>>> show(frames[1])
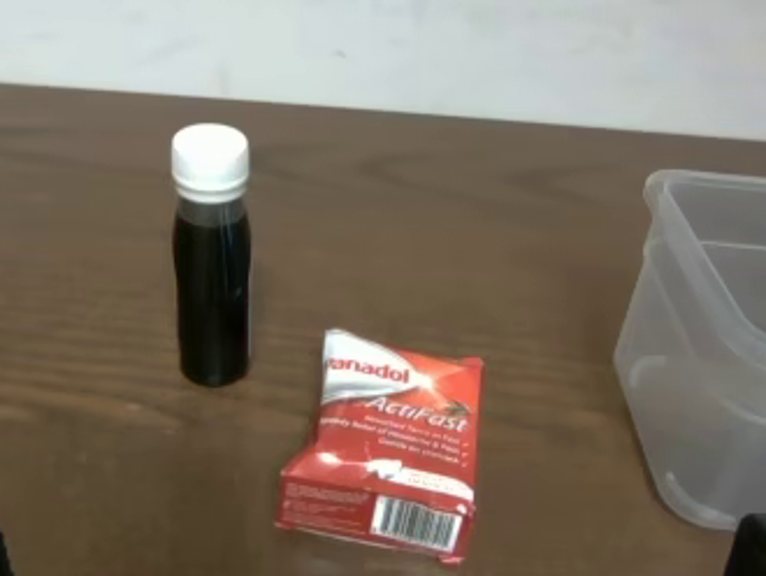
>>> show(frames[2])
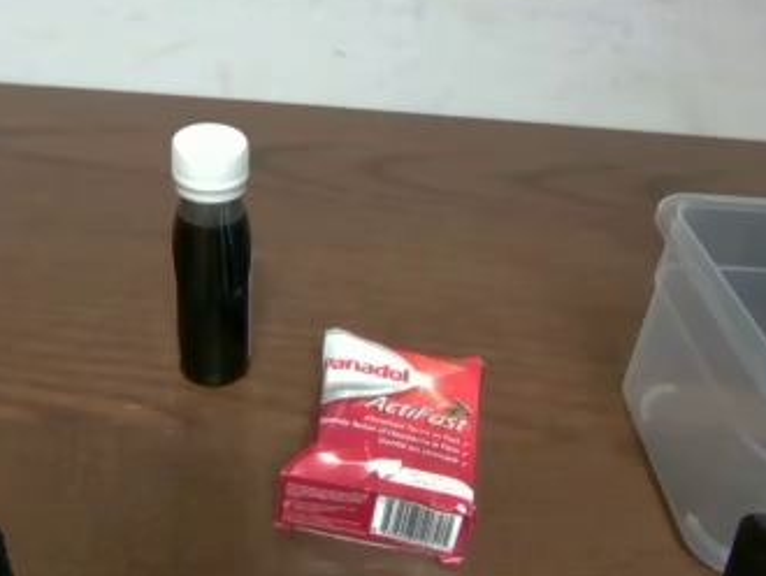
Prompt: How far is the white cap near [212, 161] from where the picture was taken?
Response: Approximately 28.3 cm.

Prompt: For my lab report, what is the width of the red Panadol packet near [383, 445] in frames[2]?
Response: Somewhere near 6.0 cm.

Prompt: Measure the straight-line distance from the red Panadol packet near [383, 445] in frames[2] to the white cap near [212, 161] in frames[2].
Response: roughly 12.3 cm

